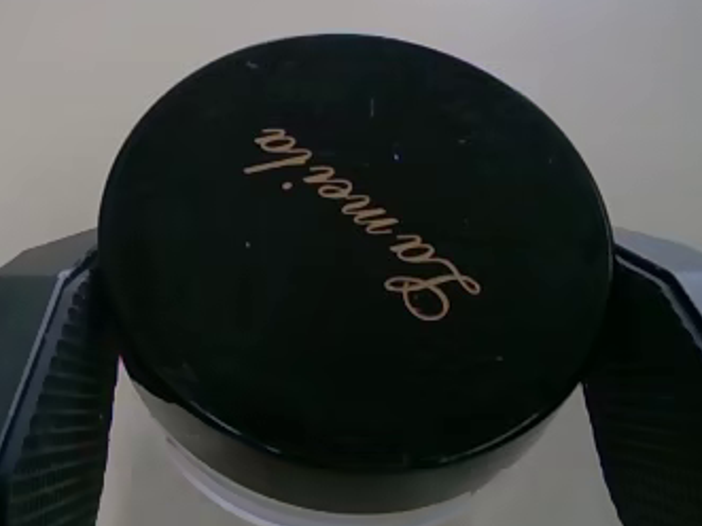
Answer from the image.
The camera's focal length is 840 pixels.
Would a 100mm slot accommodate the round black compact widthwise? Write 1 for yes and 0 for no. 1
